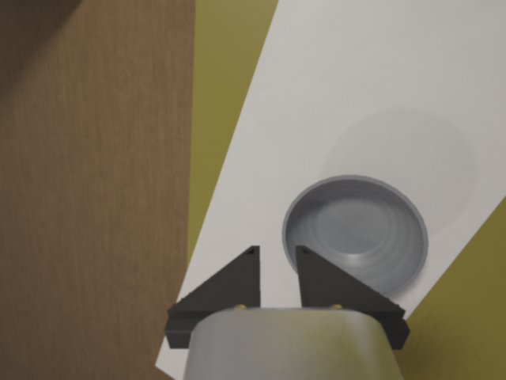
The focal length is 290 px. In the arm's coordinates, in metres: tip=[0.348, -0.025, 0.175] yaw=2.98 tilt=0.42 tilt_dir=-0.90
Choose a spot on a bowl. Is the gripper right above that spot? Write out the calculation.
Bowl: pixel (359, 230)
Where the gripper would land: (304, 199)
Gap right in the picture ≈ 0.044 m
Gap up in the picture ≈ -0.029 m
Picture right, in the arm's axes = (cos(yaw), sin(yaw)) = (cos(2.98), sin(2.98)) = (-0.987, 0.161)
Picture up, in the arm's axes = (-sin(yaw), cos(yaw)) = (-0.161, -0.987)
Move = gap right · picture right + gap up · picture up = 0.044 · (-0.987, 0.161) + (-0.029) · (-0.161, -0.987) = (-0.039, 0.036) m
New position = tip + move = (0.348, -0.025) + (-0.039, 0.036) = (0.309, 0.011) m
Length of the move = √((-0.039)² + 0.036²) = 0.053 m
Lined up (within 0.02 m)? 0.053 ≥ 0.02, so no
